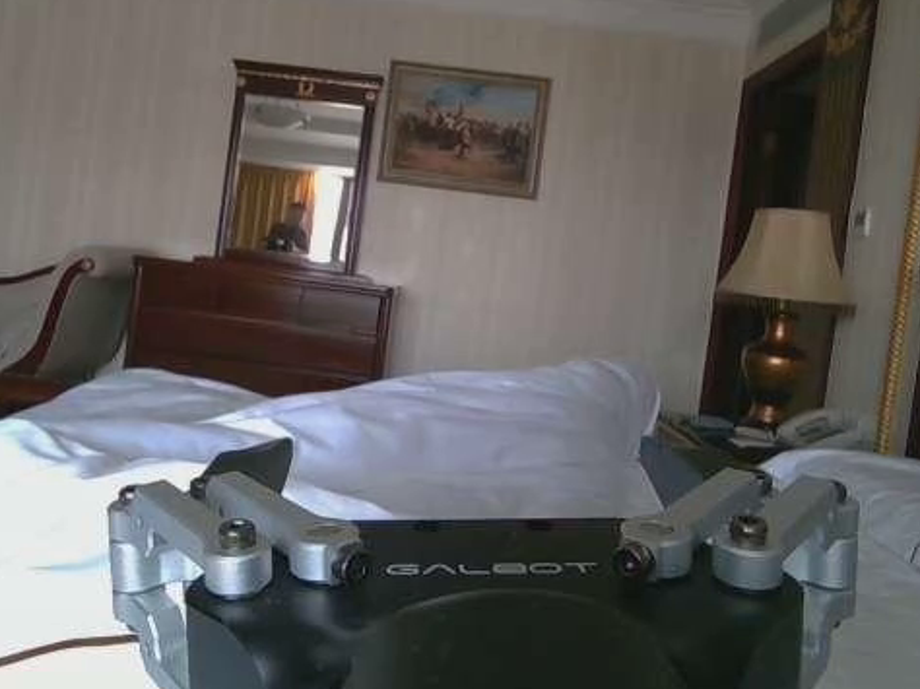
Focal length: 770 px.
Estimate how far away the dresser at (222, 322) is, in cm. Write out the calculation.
True span ≈ 111.7 cm
Edge pixels: (130, 310), (387, 344)
Apparent span = √((387 - 130)² + (344 - 310)²) = 259 px
Distance from the camera = focal length · true span / apparent span = 770 · 111.7 / 259 = 332.1 cm
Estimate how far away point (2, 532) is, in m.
0.438
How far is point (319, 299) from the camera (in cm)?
326.1
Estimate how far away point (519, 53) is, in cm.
367.5
